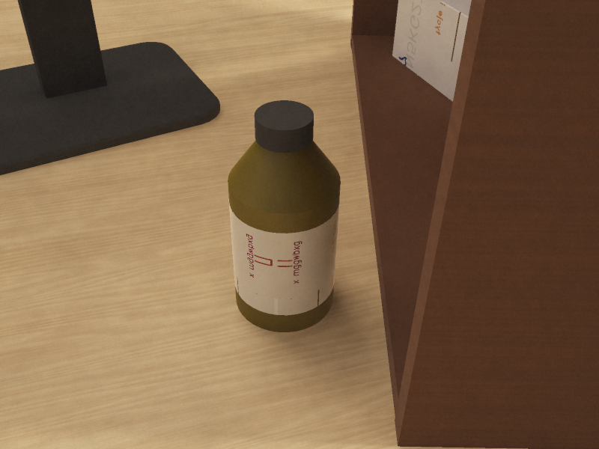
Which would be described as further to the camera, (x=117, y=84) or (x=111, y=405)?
(x=117, y=84)

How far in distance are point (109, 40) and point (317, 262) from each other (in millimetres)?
460

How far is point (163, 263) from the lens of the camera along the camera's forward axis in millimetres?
431

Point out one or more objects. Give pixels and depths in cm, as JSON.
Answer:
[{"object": "bottle", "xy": [284, 221], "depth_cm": 33.2}]

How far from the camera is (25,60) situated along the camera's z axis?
66.1 cm

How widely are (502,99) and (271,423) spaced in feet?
0.692

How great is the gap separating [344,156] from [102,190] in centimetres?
19.3

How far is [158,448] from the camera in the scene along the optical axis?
1.069 feet

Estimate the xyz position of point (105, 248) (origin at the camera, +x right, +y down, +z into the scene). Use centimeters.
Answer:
(-13.2, 1.6, 44.2)

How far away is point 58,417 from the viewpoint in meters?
0.339

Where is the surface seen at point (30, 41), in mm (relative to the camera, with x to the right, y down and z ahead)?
(-230, -156, 554)

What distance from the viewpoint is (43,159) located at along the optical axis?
514 millimetres

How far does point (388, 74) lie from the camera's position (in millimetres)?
614

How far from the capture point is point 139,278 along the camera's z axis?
42.0 centimetres

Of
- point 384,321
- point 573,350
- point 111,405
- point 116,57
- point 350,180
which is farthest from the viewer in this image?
point 116,57

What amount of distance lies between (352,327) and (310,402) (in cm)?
5.9

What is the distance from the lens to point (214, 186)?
19.61 inches

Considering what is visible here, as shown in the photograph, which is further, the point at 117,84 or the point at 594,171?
the point at 117,84
